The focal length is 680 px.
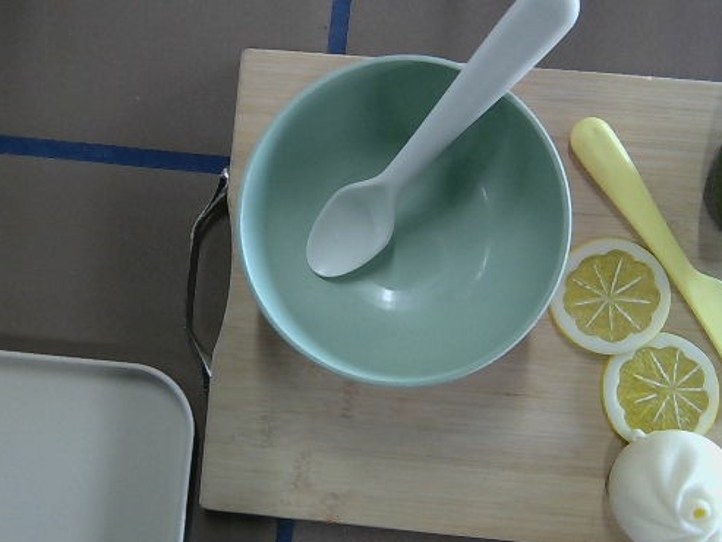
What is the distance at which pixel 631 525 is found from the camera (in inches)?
12.68

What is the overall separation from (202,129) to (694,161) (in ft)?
0.848

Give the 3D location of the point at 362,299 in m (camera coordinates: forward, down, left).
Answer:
(0.323, 0.014, -0.001)

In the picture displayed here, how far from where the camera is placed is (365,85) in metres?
0.292

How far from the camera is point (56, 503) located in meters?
0.362

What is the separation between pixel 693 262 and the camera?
1.140ft

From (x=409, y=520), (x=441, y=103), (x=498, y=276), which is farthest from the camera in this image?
(x=409, y=520)

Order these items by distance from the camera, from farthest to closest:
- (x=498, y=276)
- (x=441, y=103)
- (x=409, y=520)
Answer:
(x=409, y=520) → (x=498, y=276) → (x=441, y=103)

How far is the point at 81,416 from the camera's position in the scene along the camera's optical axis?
363mm

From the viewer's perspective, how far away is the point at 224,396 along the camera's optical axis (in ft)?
1.144

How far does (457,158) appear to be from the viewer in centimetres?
31.5

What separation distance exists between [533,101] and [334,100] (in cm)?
11.8

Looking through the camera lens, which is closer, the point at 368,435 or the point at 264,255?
the point at 264,255

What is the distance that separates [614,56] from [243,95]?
0.649 feet

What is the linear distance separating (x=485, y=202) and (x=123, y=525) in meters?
0.253

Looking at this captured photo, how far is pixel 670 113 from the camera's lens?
1.147 ft

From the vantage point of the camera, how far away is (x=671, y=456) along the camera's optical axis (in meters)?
0.319

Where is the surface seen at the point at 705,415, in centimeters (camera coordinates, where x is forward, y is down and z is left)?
(34.3, 7.3, -17.3)

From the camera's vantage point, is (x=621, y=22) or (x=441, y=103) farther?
(x=621, y=22)

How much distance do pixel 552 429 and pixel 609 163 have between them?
0.139 meters

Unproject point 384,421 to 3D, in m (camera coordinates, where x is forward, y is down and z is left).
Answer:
(0.347, 0.077, -0.012)

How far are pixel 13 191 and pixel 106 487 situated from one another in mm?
169
